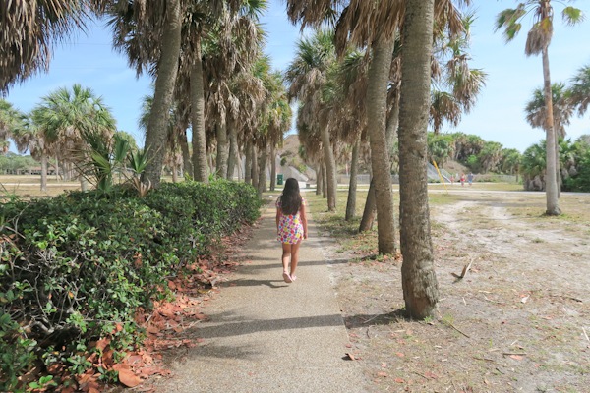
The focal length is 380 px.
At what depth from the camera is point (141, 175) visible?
670 cm

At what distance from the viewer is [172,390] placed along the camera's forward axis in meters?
2.86

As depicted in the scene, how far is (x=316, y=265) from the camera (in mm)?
7035

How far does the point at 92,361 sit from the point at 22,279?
874mm

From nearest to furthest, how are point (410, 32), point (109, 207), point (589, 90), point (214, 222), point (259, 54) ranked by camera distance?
1. point (109, 207)
2. point (410, 32)
3. point (214, 222)
4. point (259, 54)
5. point (589, 90)

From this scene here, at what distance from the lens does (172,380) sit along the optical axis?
9.82ft

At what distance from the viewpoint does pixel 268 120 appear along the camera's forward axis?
888 inches

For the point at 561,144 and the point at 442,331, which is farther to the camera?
the point at 561,144

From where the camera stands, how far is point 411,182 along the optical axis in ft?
13.8

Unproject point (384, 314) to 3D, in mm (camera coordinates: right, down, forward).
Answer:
(1069, 1407, 4469)

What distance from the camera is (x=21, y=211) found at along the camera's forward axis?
2877 millimetres

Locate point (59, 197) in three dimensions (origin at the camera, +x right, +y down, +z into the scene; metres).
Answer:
(-2.80, 0.02, 4.47)

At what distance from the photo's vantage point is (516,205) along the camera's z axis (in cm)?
1977

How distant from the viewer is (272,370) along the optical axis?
10.3 feet

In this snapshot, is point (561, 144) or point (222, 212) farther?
point (561, 144)

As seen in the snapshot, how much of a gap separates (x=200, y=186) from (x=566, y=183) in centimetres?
3888

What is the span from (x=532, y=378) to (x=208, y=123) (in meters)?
15.2

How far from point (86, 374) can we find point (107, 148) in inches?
139

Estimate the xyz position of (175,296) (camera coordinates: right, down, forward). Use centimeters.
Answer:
(-149, 125, 470)

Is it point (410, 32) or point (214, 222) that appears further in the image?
point (214, 222)

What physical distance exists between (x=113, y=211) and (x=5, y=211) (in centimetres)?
80

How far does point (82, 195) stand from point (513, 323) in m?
5.69

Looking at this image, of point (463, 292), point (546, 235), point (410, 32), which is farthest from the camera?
point (546, 235)
